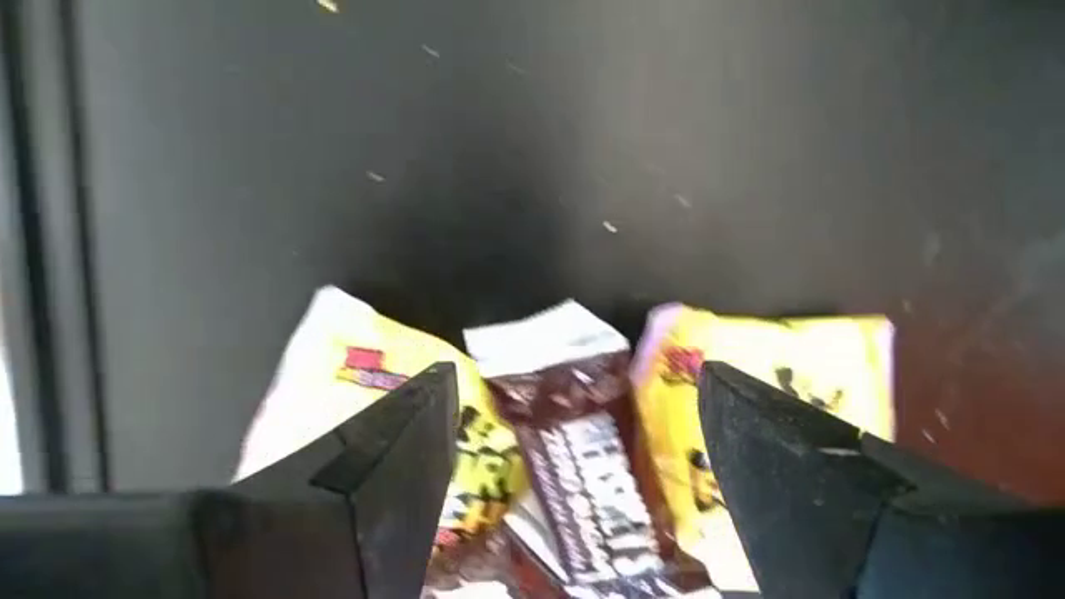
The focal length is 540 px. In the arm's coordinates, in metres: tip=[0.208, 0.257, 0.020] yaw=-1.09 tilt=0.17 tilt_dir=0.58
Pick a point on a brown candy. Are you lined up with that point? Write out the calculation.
Brown candy: at (586, 458)
Spot straight below the gripper: (579, 372)
Error right in the picture ≈ 0.001 m
Error up in the picture ≈ -0.019 m
Picture right, in the arm's axes = (cos(yaw), sin(yaw)) = (cos(-1.09), sin(-1.09)) = (0.462, -0.887)
Picture up, in the arm's axes = (-sin(yaw), cos(yaw)) = (0.887, 0.462)
Move = error right * picture right + error up * picture up = 0.001 * (0.462, -0.887) + (-0.019) * (0.887, 0.462) = (-0.016, -0.010) m
New position = tip + move = (0.208, 0.257) + (-0.016, -0.010) = (0.192, 0.247) m
Distance to move = sqrt((-0.016)^2 + (-0.010)^2) = 0.019 m
Lined up (within 0.02 m)? 0.019 < 0.02, so yes
